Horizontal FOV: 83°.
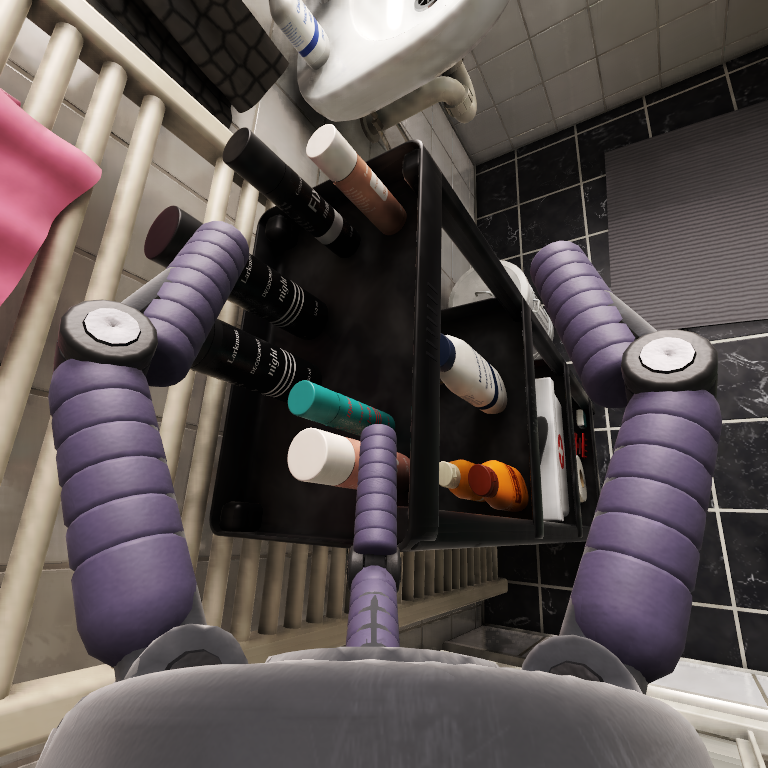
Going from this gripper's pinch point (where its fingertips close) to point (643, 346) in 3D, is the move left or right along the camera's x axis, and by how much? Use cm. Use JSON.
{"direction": "right", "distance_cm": 4.5}

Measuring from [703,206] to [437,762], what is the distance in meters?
1.495

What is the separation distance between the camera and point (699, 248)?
3.704 ft

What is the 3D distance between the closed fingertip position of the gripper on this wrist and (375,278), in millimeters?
298

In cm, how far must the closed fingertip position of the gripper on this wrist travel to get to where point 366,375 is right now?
25.7

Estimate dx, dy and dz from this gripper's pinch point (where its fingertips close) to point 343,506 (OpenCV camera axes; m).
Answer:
(-0.034, 0.116, 0.230)

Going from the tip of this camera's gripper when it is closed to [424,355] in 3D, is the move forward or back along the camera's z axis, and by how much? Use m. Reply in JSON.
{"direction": "forward", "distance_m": 0.196}

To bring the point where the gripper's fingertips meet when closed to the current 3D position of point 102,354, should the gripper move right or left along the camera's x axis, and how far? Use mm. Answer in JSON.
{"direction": "left", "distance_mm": 44}

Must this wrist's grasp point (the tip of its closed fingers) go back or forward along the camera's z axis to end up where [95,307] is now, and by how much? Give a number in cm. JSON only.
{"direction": "back", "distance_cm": 5.8}

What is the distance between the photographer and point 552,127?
1.463 m

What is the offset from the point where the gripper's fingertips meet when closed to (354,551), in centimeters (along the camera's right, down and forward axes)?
(-1.0, 6.6, 0.6)

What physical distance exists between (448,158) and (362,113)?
0.759m

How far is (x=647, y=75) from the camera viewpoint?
128.2 centimetres

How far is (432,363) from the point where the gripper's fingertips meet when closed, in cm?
21.0

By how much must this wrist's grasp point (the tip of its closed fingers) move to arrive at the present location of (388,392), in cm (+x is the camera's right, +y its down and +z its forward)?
(0.3, 2.1, 23.8)

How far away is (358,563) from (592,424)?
3.488 ft

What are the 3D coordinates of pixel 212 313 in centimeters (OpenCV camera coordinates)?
(-3.6, -1.5, 9.1)

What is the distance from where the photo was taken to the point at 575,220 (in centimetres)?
134.7

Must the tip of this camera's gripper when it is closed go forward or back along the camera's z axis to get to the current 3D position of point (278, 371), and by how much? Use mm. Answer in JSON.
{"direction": "forward", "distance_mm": 238}

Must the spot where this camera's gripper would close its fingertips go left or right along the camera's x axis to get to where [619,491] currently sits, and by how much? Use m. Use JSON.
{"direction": "right", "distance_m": 0.035}
